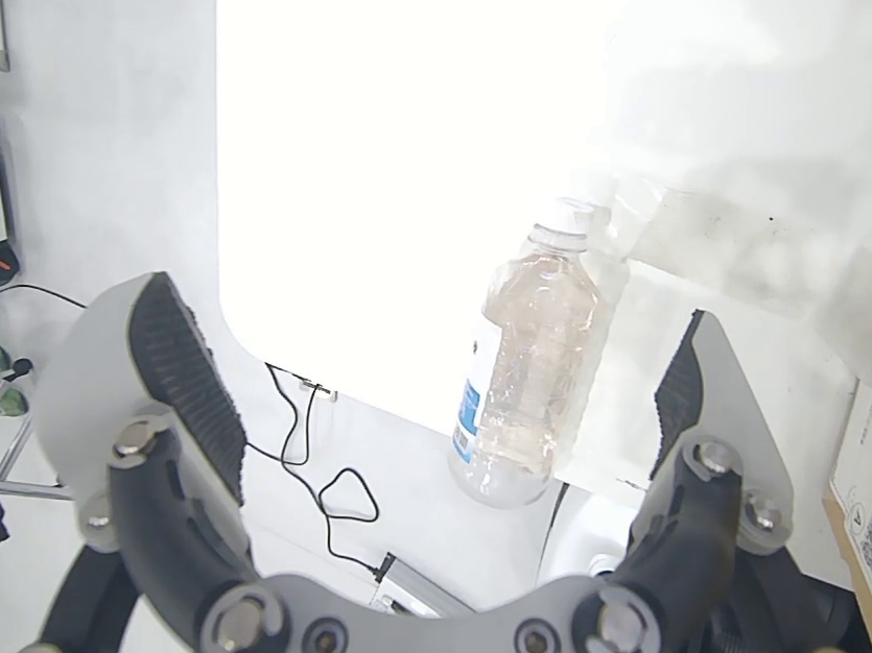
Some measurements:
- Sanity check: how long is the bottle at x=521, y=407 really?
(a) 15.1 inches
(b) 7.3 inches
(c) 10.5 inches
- (b)
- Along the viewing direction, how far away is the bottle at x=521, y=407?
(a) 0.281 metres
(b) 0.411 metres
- (a)
